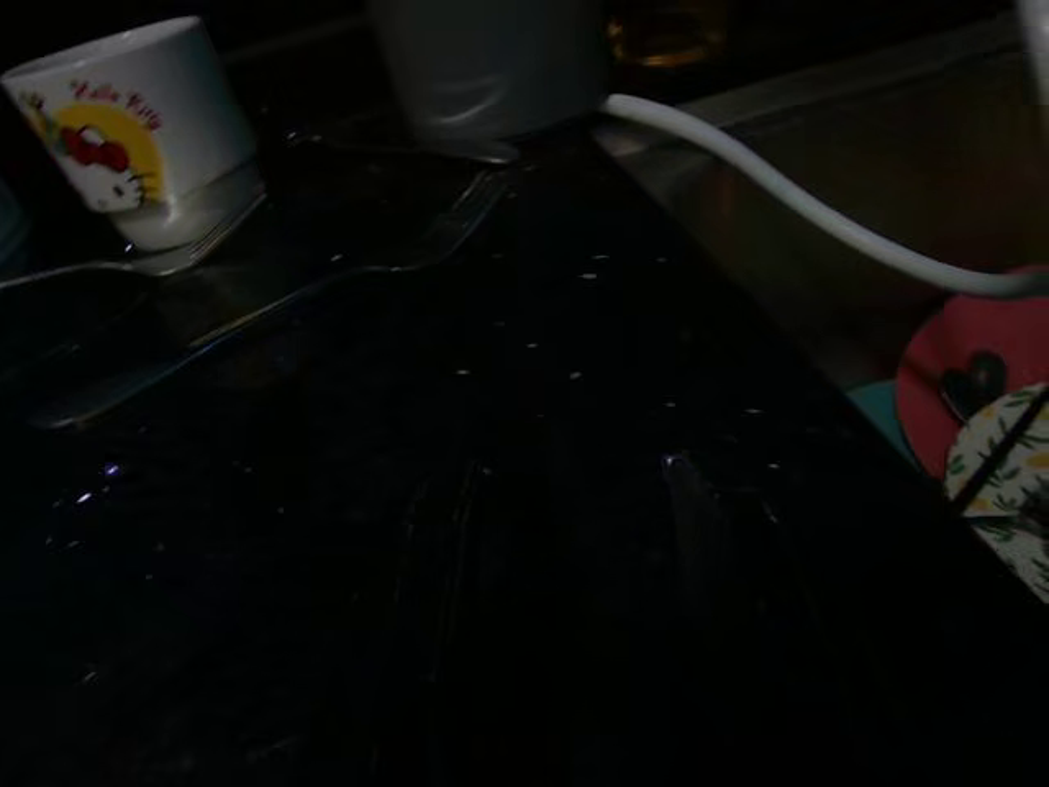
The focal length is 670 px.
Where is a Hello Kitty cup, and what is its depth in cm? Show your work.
Position in the image: (133, 110)
Edges: (64, 172), (231, 96)
Size in pixels = √((231 - 64)² + (172 - 96)²) = 183 px
True size ≈ 7.8 cm
Depth = focal length · true size / size in pixels = 670 · 7.8 / 183 = 28.6 cm
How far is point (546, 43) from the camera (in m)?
0.300
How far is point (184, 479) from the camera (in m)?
0.182
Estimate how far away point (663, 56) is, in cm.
36.7
